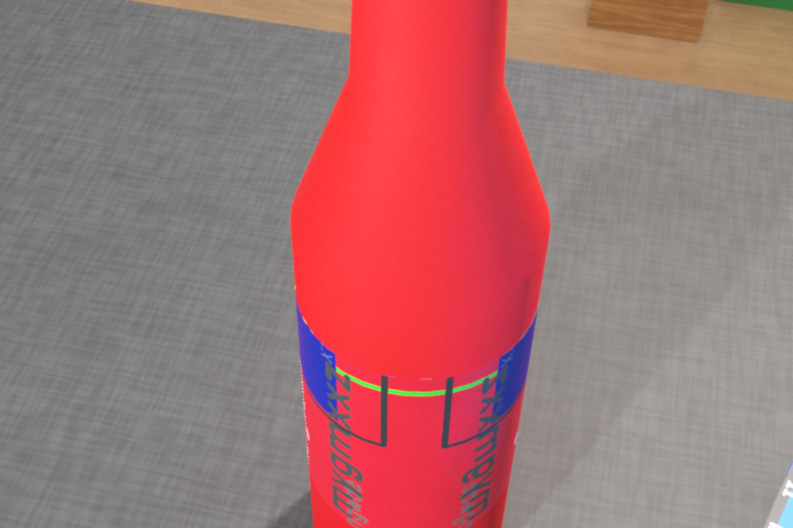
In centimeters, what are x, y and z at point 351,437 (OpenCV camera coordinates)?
(-1.1, 4.4, 29.0)

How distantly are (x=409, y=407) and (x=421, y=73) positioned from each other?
8.9 centimetres

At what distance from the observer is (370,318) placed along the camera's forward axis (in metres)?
0.252

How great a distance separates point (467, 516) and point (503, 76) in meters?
0.137

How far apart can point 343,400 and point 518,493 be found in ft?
0.384

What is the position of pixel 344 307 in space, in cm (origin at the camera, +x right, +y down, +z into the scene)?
(-1.1, 0.9, 25.4)

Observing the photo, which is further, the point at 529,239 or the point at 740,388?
the point at 740,388

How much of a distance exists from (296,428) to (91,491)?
69 millimetres

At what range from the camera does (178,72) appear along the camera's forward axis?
0.519 m

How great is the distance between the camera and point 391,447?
0.287 meters

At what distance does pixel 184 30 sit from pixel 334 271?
321 mm

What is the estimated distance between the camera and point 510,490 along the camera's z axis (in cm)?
37.8

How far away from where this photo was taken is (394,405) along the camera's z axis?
273mm

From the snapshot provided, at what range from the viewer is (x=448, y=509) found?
31.0cm

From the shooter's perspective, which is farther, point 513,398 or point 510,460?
point 510,460

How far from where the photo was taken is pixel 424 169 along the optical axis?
23.2 centimetres

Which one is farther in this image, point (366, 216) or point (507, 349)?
point (507, 349)

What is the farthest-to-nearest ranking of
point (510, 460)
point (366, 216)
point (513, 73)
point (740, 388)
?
point (513, 73) → point (740, 388) → point (510, 460) → point (366, 216)

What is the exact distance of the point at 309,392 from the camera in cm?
29.7

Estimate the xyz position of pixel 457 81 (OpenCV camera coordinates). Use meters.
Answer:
(0.012, -0.035, 0.220)

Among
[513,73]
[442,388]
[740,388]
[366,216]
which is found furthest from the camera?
[513,73]

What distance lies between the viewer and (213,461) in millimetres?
383

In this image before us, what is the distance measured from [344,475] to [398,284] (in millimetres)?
82
